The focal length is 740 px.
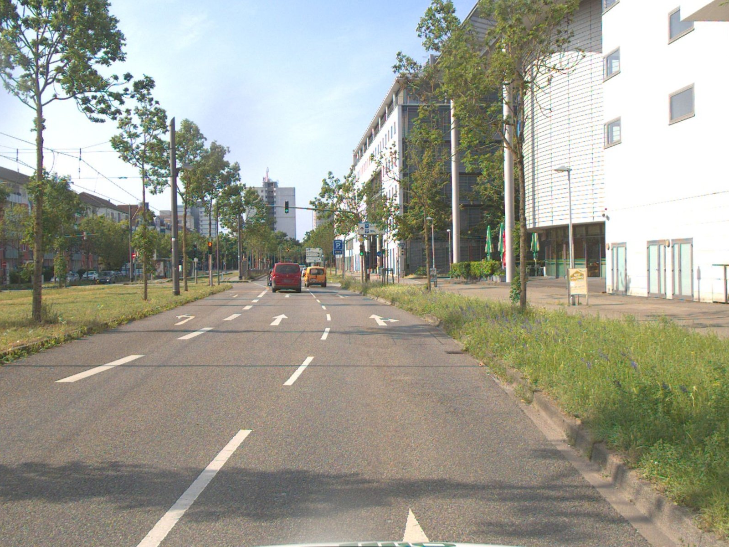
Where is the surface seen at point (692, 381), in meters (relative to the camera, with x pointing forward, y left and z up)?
(6.73, -2.99, -0.94)

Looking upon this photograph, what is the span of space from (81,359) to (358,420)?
6320 mm

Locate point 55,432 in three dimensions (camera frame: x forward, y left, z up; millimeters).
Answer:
(6590, 2772, -1365)

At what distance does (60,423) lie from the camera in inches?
276

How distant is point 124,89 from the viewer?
18288mm

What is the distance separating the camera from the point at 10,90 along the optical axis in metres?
17.0

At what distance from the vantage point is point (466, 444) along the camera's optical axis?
6.32 m

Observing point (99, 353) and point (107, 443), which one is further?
point (99, 353)

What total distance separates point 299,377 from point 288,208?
4425 cm

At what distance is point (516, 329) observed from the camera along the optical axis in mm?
11925

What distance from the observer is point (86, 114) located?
18052 millimetres

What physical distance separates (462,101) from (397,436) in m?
10.8

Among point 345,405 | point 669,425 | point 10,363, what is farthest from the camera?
point 10,363

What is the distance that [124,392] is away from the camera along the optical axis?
342 inches

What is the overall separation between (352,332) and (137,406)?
9.21m

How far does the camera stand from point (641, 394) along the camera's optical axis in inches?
235

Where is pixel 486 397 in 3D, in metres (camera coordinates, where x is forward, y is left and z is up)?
(8.53, -1.41, -1.37)

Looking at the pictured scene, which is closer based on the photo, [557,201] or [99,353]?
[99,353]

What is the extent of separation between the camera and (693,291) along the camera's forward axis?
2667 centimetres

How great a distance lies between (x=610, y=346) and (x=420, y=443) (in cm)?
379

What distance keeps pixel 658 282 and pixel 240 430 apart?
84.8 ft

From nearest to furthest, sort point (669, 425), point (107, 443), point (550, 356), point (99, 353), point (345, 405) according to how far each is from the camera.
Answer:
1. point (669, 425)
2. point (107, 443)
3. point (345, 405)
4. point (550, 356)
5. point (99, 353)

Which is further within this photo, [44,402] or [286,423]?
[44,402]
